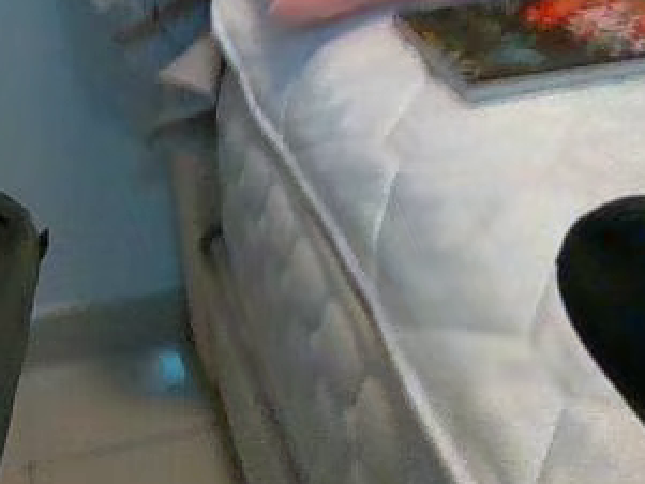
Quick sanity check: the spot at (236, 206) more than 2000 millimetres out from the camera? no
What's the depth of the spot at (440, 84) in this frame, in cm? about 58.4 centimetres
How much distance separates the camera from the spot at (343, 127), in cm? about 59.3 centimetres
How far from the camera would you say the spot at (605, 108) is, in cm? about 54.0 centimetres
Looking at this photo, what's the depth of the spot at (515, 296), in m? about 0.409 metres
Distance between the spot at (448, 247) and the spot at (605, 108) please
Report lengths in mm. about 159 millimetres
